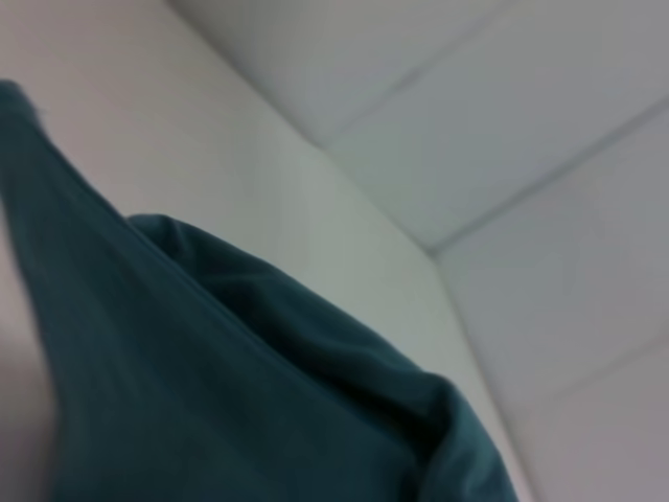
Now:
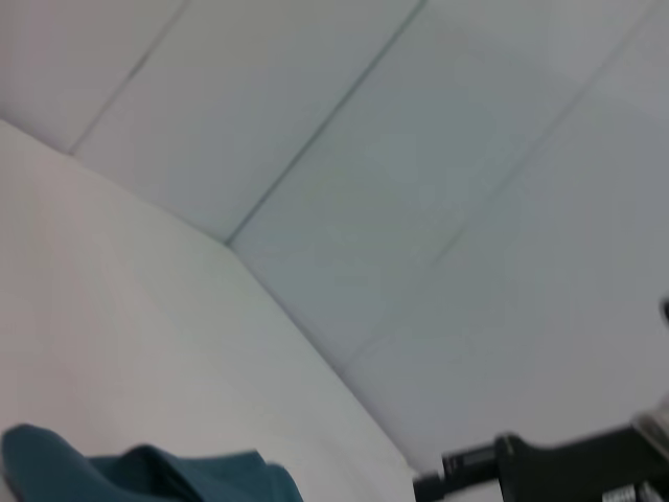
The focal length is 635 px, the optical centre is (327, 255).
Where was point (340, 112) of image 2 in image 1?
[590, 154]
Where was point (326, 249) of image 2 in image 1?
[531, 295]
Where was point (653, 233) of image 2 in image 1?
out of view
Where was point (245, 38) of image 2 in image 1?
[513, 66]
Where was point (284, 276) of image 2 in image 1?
[479, 307]
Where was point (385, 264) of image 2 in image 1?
[592, 333]
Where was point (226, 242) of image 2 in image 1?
[428, 251]
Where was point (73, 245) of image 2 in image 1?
[301, 257]
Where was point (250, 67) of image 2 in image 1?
[509, 95]
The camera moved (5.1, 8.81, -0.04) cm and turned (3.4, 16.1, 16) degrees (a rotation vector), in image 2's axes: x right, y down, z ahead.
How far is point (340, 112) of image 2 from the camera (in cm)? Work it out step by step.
In image 1: (590, 154)
Lens distortion: small
Corrected for the turn = (590, 154) rotated by (-3.4, -16.1, -16) degrees = (369, 158)
Disparity in y = 158 - 112 = 46 px
Pixels from centre = 158 - 255 = -97 px
Depth = (focal length * move down - pixels from centre * move ahead) / disparity = (635 * 8.81 - (-97) * (-0.04)) / 46 = (5594.35 - 3.88) / 46 = 5590.47 / 46 = 121.5 cm
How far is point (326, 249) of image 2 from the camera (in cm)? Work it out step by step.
In image 1: (531, 295)
Lens distortion: small
Corrected for the turn = (531, 295) rotated by (-3.4, -16.1, -16) degrees = (356, 299)
Disparity in y = 299 - 249 = 50 px
Pixels from centre = 299 - 255 = 44 px
Depth = (focal length * move down - pixels from centre * move ahead) / disparity = (635 * 8.81 - 44 * (-0.04)) / 50 = (5594.35 - (-1.76)) / 50 = 5596.11 / 50 = 111.9 cm
